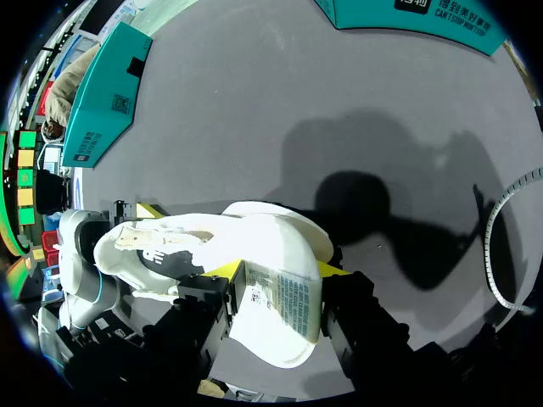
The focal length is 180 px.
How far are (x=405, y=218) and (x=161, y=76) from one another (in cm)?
44.0

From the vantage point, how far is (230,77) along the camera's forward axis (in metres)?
0.192

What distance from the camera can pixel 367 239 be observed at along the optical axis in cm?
15.3

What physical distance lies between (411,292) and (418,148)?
15.4cm

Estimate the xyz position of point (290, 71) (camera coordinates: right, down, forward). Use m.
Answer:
(0.017, -0.140, 0.168)

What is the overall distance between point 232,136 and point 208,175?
0.054 m

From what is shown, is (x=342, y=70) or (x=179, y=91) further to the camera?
(x=179, y=91)

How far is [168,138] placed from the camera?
0.227m

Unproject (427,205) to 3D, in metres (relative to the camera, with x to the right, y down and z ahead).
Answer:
(0.151, 0.010, 0.132)

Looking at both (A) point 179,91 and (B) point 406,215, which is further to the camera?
(A) point 179,91

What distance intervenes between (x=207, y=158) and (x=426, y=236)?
26.2cm

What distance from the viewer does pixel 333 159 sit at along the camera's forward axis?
0.161 metres

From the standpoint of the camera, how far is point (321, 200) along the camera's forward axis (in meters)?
0.166

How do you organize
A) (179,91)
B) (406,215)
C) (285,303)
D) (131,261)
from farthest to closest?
(179,91) → (131,261) → (406,215) → (285,303)

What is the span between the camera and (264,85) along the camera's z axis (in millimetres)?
179

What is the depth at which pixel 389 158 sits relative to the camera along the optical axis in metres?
0.144

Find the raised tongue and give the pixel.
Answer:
(284, 292)

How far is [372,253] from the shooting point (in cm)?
15.1
